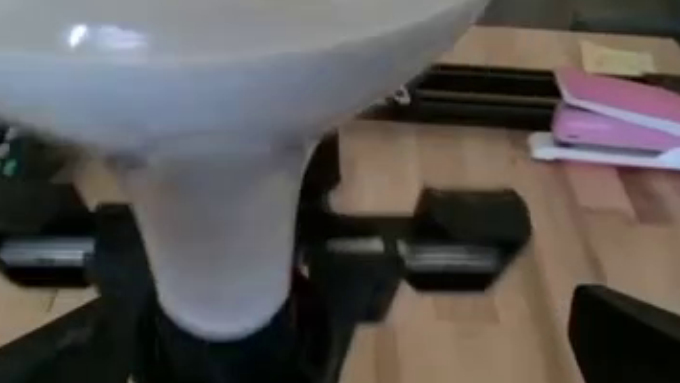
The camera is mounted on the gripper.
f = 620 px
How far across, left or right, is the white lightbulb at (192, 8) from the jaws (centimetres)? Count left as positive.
2.4
